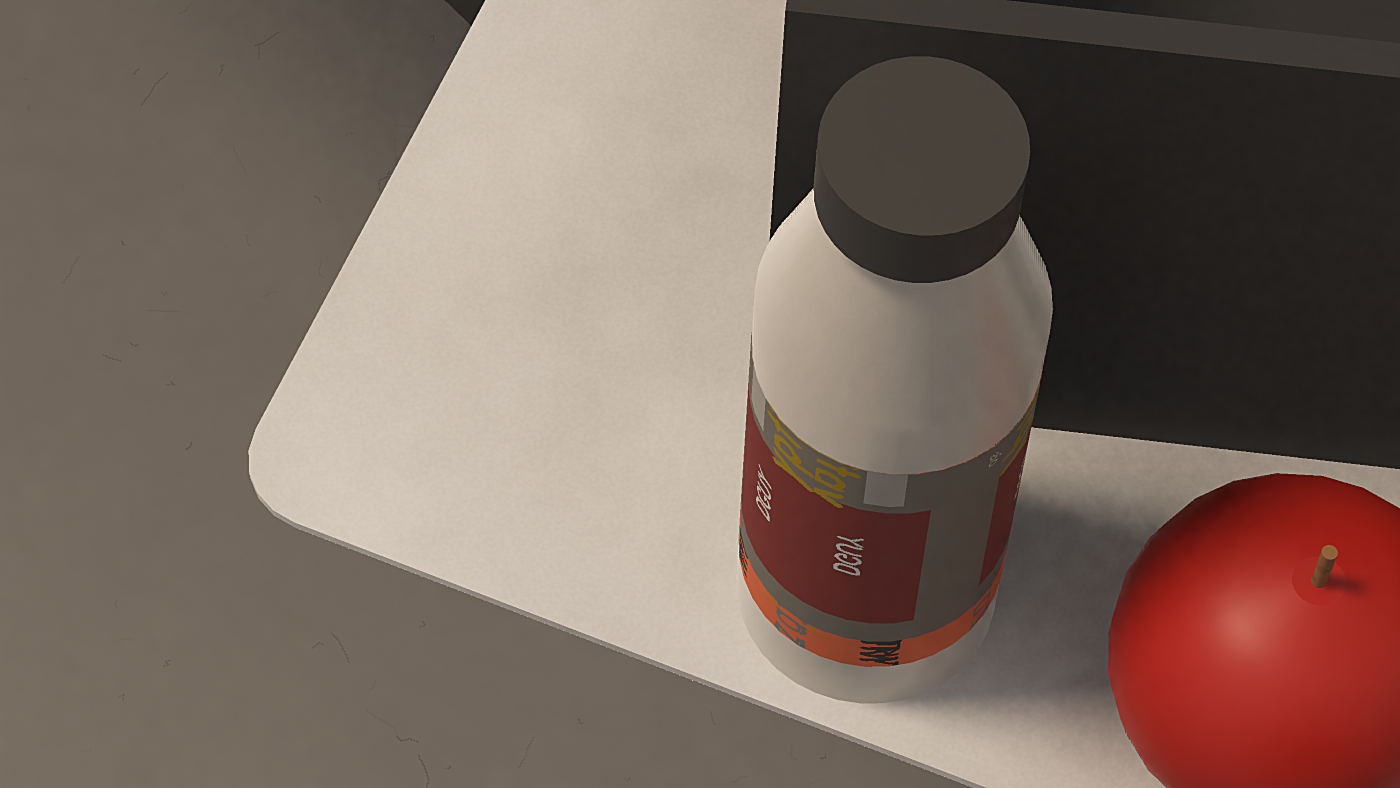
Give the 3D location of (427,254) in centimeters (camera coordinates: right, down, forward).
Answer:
(-4.9, -2.5, 69.1)

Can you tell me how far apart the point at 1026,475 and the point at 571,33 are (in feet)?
0.406

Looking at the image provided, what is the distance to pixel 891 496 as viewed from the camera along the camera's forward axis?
1.909 feet

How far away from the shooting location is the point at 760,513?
0.613 meters

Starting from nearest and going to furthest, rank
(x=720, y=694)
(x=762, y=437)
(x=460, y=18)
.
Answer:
(x=762, y=437), (x=720, y=694), (x=460, y=18)

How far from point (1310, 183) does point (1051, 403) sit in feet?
0.281

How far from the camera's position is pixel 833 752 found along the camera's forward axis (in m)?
1.382

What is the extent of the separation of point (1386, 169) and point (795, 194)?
3.74 inches

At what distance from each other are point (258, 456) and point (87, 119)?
2.830 feet

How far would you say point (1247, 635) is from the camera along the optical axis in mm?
598

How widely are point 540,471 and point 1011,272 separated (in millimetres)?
140

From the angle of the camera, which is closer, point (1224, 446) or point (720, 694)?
point (1224, 446)

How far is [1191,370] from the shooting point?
652 millimetres

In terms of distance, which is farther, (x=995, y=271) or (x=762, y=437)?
(x=762, y=437)

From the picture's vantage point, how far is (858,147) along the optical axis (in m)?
0.536

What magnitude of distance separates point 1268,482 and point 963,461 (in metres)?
0.067

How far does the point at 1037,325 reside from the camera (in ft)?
1.859

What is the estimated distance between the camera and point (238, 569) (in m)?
1.413

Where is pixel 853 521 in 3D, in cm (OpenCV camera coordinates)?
(2.4, 2.0, 59.1)

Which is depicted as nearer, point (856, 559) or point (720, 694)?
point (856, 559)

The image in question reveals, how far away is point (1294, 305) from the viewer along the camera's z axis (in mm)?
629

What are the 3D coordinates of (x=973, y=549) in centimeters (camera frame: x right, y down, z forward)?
(4.4, 2.5, 60.8)

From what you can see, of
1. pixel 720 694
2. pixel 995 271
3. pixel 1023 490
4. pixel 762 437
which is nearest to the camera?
pixel 995 271
